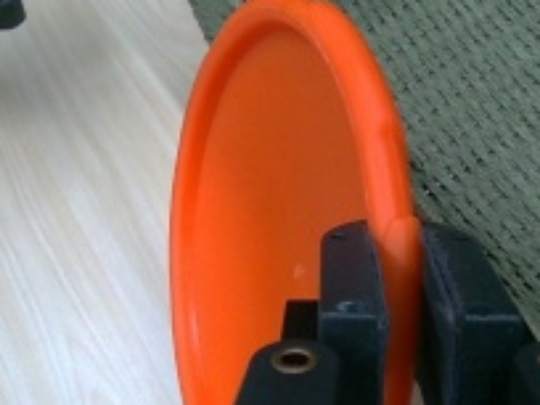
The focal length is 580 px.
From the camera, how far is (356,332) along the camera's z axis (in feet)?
0.241

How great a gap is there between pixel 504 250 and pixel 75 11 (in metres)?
0.386

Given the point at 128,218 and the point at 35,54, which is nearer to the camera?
the point at 128,218

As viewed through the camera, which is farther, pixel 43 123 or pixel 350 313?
pixel 43 123

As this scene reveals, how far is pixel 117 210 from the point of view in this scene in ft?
1.314

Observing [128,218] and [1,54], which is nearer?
[128,218]

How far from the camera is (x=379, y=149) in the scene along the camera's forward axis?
0.100m

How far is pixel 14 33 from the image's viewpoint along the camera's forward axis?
0.499 m

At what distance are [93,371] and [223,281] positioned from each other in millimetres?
147

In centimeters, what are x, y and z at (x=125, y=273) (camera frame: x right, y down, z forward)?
(-9.0, 4.6, 37.8)

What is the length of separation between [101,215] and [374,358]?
351 millimetres

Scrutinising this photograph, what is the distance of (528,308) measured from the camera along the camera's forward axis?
0.999 ft

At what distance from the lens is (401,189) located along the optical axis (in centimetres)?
9.6

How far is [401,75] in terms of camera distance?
15.42 inches

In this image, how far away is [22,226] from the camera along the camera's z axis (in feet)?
1.352

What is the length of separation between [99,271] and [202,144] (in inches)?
6.45

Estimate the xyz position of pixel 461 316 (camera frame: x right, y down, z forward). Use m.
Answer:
(0.024, 0.015, 0.071)

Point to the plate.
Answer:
[287, 213]
